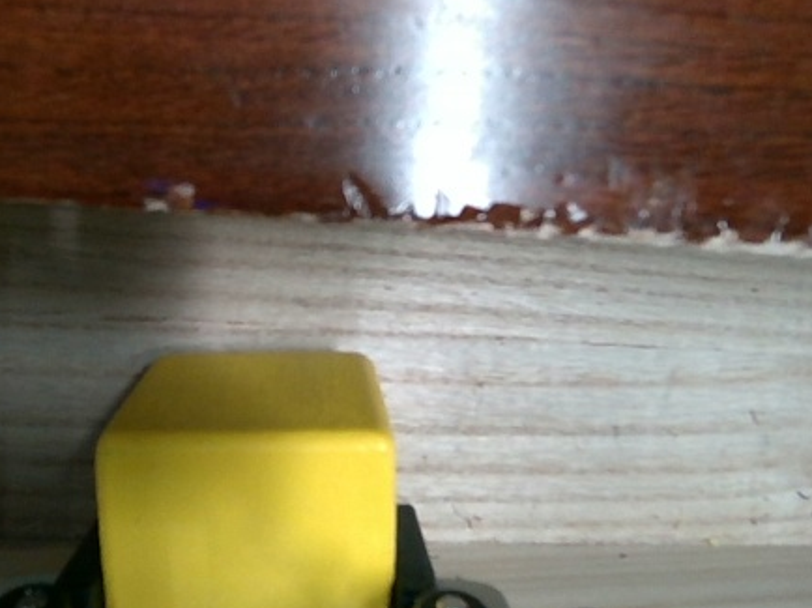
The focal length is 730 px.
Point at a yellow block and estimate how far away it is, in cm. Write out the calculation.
Pixel: (247, 464)
Endpoints: (100, 524), (393, 524)
Span in the image = 393 - 100 = 293 px
Actual span ≈ 4.8 cm
Distance = focal length × actual span / span in the image = 730 × 4.8 / 293 = 12.0 cm
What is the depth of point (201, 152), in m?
0.09
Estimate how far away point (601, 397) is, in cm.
19.0
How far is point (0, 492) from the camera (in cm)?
17.5
